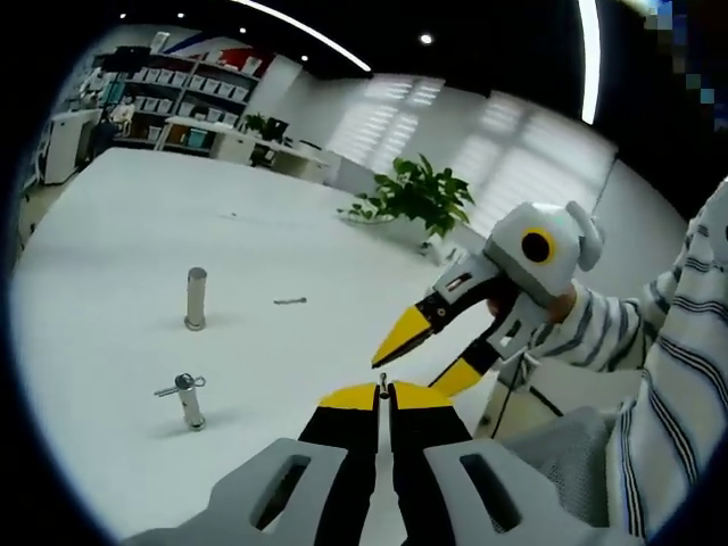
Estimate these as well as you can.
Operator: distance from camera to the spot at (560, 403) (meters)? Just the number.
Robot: 1.74
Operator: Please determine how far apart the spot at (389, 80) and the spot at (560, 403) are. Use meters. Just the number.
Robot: 5.04
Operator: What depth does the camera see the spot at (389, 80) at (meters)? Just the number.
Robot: 2.97
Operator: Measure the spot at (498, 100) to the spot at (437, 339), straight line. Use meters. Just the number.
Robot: 3.05
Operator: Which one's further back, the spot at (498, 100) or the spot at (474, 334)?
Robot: spot at (498, 100)
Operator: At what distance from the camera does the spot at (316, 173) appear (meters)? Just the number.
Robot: 3.02
